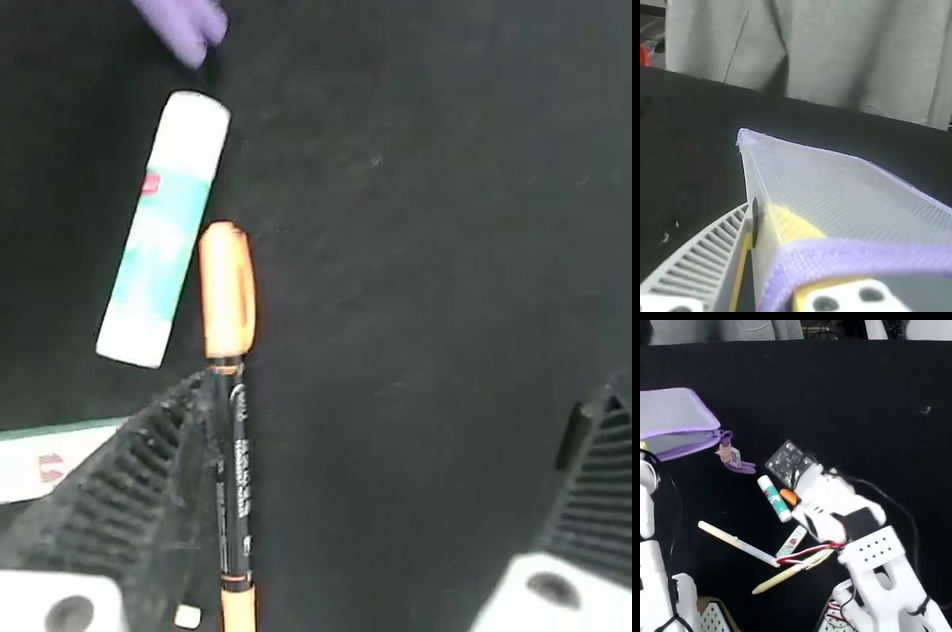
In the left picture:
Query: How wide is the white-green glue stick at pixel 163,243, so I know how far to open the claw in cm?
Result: 2.0 centimeters
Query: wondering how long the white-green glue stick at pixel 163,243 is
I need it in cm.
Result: 8.7 centimeters
